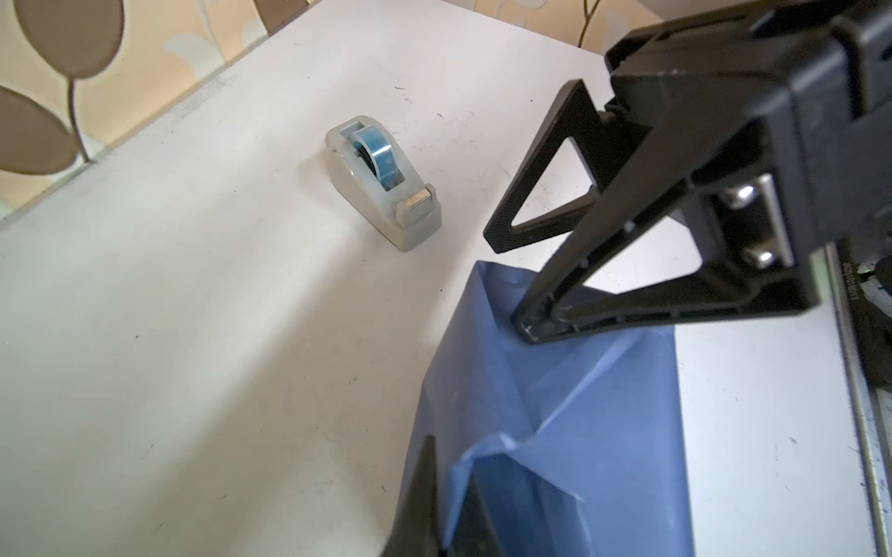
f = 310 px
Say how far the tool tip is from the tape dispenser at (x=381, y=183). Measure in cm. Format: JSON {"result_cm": 22.2}
